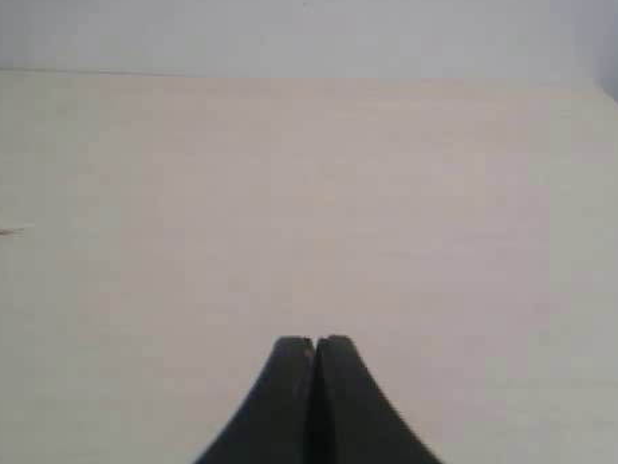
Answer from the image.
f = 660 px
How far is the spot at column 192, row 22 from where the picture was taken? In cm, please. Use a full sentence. The spot at column 192, row 22 sits 60.4 centimetres from the camera.
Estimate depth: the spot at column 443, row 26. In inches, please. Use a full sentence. In this image, the depth of the spot at column 443, row 26 is roughly 24.6 inches.
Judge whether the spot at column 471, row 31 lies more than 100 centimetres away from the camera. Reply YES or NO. NO
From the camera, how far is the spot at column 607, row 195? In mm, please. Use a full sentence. The depth of the spot at column 607, row 195 is 511 millimetres.
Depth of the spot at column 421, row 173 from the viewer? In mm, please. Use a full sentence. From the lens, the spot at column 421, row 173 is about 518 millimetres away.
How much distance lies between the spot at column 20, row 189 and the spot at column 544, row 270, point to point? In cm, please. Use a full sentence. As the crow flies, the spot at column 20, row 189 to the spot at column 544, row 270 is 35.9 centimetres.
